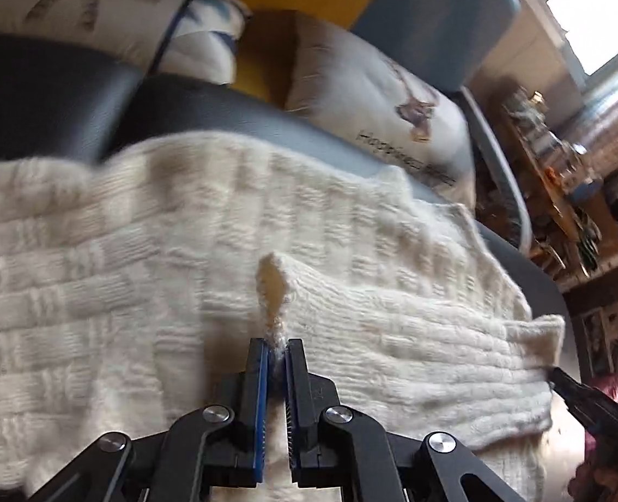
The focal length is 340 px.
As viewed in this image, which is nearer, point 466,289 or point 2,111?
point 2,111

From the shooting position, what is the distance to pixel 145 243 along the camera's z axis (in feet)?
0.429

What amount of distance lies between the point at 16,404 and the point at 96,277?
0.204 feet

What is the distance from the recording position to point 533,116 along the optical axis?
0.966 m

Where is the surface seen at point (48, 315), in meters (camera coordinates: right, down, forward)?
(-0.097, 0.024, 0.097)

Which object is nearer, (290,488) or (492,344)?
(290,488)

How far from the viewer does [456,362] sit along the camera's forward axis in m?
0.220

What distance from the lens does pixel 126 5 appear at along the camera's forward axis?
0.322 m

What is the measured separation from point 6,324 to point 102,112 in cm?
14.0

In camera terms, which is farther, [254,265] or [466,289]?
[466,289]

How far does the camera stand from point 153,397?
0.107m

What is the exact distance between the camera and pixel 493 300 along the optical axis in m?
0.297

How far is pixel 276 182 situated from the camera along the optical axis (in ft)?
0.615

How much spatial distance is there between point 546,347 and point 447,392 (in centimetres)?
21.3

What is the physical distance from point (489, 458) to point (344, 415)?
0.770ft

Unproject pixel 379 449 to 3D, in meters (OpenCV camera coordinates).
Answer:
(0.017, 0.044, 0.064)

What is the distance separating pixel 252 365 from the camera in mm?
103

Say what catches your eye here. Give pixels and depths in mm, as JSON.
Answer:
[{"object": "cream knit sweater", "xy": [66, 289], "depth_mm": 105}]
